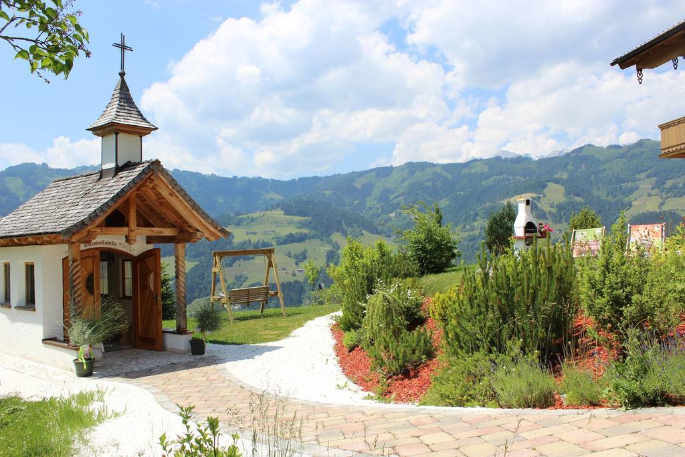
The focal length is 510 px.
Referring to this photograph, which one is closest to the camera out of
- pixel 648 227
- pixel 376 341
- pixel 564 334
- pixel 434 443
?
pixel 434 443

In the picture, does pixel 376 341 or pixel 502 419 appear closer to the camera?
pixel 502 419

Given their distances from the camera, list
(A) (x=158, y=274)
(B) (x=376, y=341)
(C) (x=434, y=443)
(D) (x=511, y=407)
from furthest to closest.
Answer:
(A) (x=158, y=274) → (B) (x=376, y=341) → (D) (x=511, y=407) → (C) (x=434, y=443)

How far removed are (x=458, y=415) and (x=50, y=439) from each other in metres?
3.98

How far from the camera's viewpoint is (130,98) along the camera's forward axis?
12.0 meters

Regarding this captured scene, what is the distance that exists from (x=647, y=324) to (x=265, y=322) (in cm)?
1212

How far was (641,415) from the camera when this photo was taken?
161 inches

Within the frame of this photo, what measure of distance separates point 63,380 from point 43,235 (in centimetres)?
273

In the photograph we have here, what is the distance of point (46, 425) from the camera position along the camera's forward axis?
17.8 ft

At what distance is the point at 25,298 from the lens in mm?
11234

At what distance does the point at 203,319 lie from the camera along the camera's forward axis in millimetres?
11375

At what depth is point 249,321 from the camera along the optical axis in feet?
54.1

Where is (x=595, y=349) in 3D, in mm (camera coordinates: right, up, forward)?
(3003, -1436, 6020)

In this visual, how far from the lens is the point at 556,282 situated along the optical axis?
21.3 ft

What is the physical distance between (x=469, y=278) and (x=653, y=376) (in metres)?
2.86

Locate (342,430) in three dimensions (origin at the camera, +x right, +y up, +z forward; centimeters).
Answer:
(0, -189, 475)

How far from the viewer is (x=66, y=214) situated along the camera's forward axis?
10.1 m

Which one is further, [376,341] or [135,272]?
[135,272]

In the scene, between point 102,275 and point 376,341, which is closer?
point 376,341

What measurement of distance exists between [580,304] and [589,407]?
82.1 inches

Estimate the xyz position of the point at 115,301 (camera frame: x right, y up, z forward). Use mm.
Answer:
(-5600, -1798, 12516)

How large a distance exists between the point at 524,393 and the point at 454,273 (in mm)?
11711

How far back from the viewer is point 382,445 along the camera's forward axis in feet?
13.3
